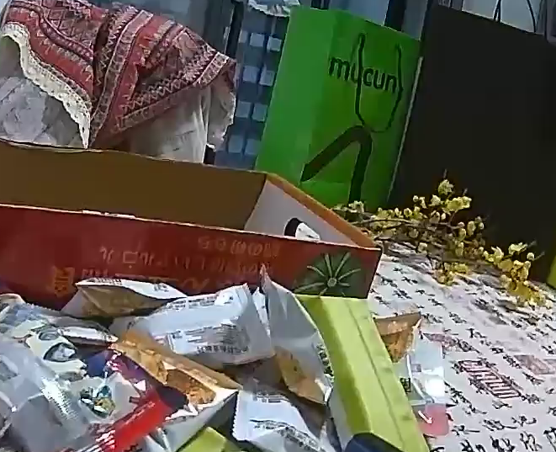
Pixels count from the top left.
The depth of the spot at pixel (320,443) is 11.2 in.
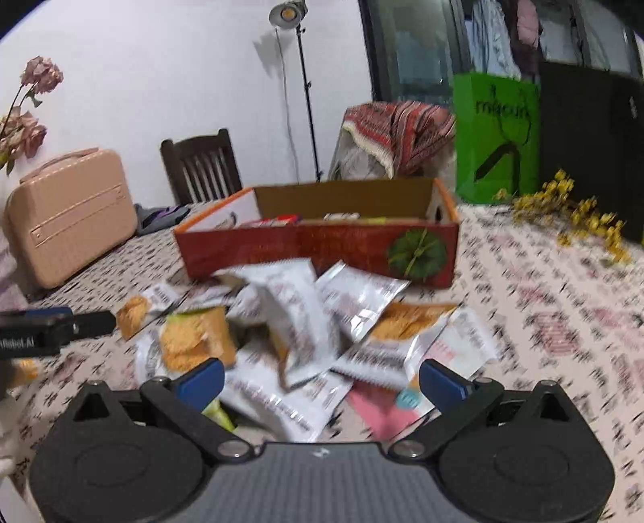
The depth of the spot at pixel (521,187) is 19.3 in.
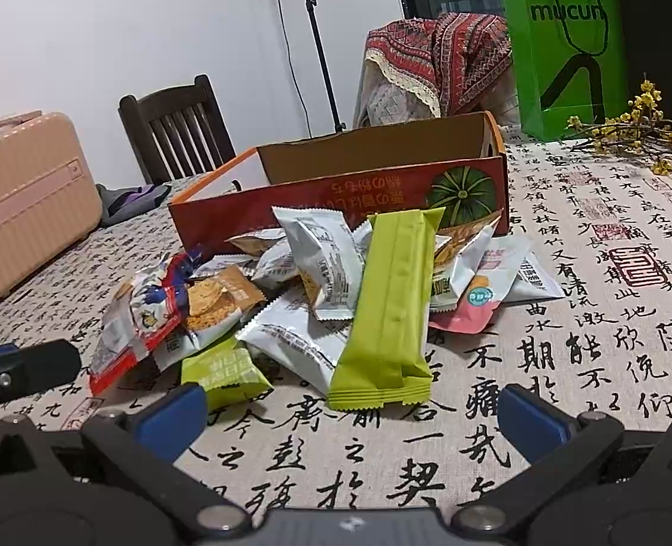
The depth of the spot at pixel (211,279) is 12.3 in.
